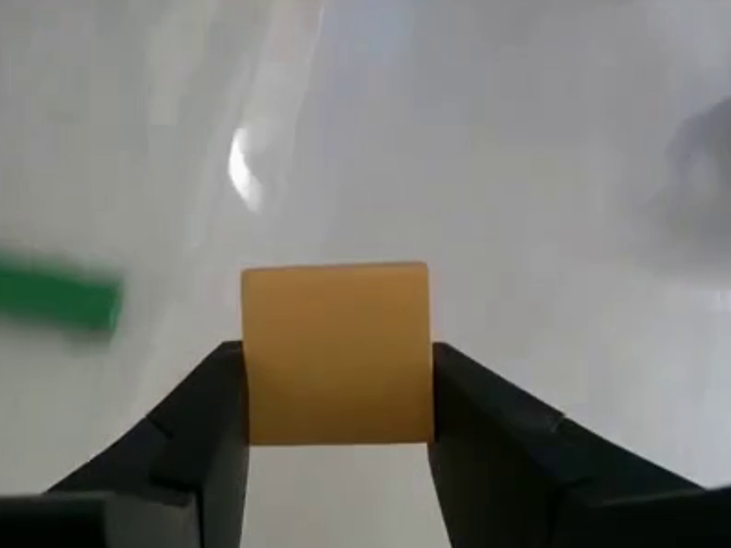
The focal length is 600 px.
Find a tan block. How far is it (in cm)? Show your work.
Position in the image: (338, 350)
Opposite edges: (246, 358), (430, 351)
Size in the image = sqrt((430 - 246)^2 + (358 - 351)^2) = 184 px
Real size ≈ 2.8 cm
Depth = focal length * real size / size in the image = 600 * 2.8 / 184 = 9.1 cm
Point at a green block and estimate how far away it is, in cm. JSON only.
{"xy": [24, 288], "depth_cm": 22.3}
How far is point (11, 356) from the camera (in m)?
0.225
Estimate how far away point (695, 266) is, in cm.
28.8
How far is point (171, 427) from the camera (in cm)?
7.1
